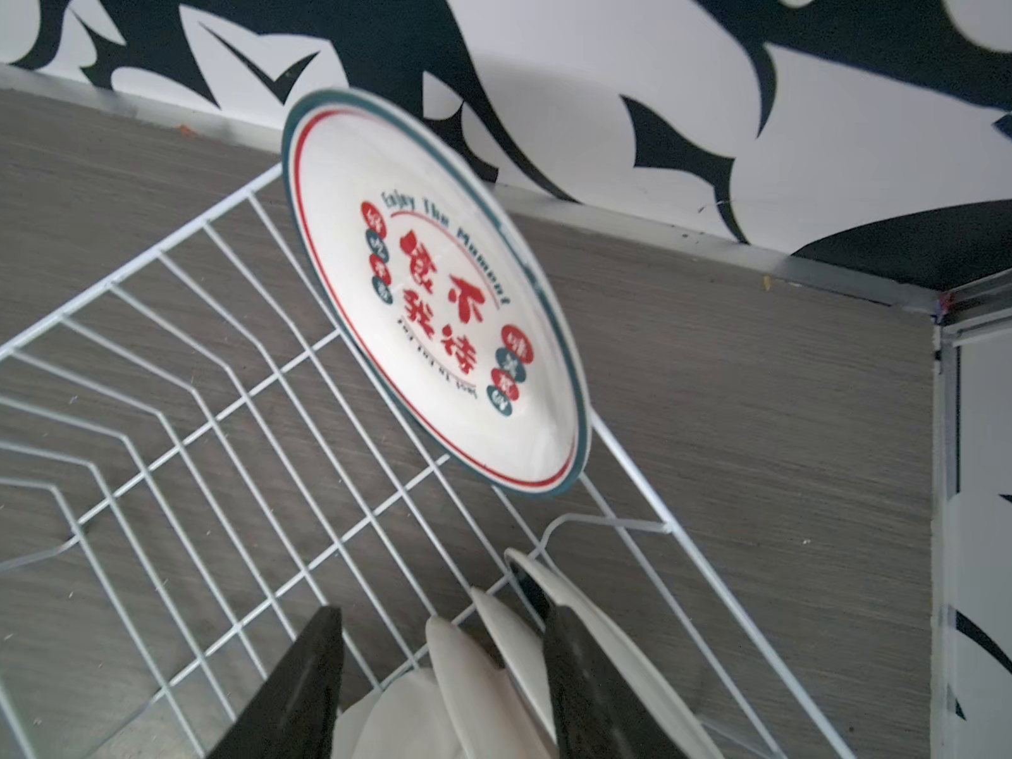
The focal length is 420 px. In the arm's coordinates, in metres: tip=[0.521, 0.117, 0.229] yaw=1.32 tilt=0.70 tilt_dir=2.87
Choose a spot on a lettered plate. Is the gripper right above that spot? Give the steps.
Lettered plate: at (425, 264)
Where the gripper would land: (448, 536)
Gap right in the picture ≈ -0.013 m
Gap up in the picture ≈ 0.120 m
Picture right, in the arm's axes = (cos(yaw), sin(yaw)) = (cos(1.32), sin(1.32)) = (0.248, 0.969)
Picture up, in the arm's axes = (-sin(yaw), cos(yaw)) = (-0.969, 0.248)
Move = gap right × picture right + gap up × picture up = -0.013 × (0.248, 0.969) + 0.120 × (-0.969, 0.248) = (-0.120, 0.017) m
Target = tip + move = (0.521, 0.117) + (-0.120, 0.017) = (0.401, 0.134) m
Distance to move = √((-0.120)² + 0.017²) = 0.121 m
Lined up (within 0.02 m)? 0.121 ≥ 0.02, so no
